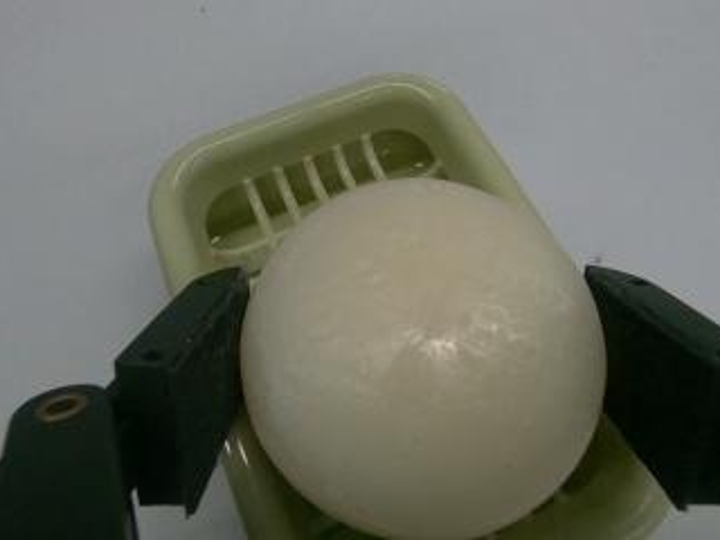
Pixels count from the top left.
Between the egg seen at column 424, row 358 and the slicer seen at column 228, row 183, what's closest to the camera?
the egg
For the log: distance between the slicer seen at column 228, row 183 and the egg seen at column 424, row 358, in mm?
about 81 millimeters
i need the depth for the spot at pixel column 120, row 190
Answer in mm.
about 155 millimeters
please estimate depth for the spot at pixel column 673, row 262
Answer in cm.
about 14.3 centimeters
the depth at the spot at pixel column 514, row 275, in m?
about 0.078 meters
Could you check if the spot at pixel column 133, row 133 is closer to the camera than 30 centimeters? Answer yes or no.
yes
